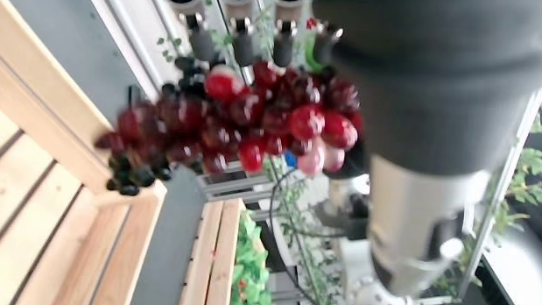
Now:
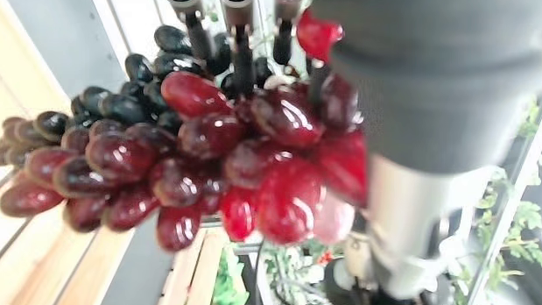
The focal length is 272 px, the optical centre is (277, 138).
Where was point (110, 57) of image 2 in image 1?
[116, 54]
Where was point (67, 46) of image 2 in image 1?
[76, 49]
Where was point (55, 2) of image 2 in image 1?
[58, 8]
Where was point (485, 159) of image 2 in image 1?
on the gripper
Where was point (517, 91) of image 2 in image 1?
on the gripper
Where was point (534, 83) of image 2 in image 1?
on the gripper
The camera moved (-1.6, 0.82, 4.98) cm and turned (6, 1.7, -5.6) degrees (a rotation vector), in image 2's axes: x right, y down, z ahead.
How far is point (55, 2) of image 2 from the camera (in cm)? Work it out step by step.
Same point in image 1: (58, 8)
Lens distortion: small
With the camera's turn undone = (58, 8) rotated by (-6, -1.7, 5.6) degrees = (67, 19)
Disparity in y = 19 − 2 = 17 px
Pixels from centre = 19 − 138 = -119 px
Depth = (focal length × move down − pixels from centre × move ahead) / disparity = (272 × 0.82 − (-119) × 4.98) / 17 = (223.04 − (-592.62)) / 17 = 815.66 / 17 = 48.0 cm
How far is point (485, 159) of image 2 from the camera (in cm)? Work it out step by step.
Same point in image 1: it moves with the camera, so can't triangulate
Depth by eye ≈ 6.6 cm
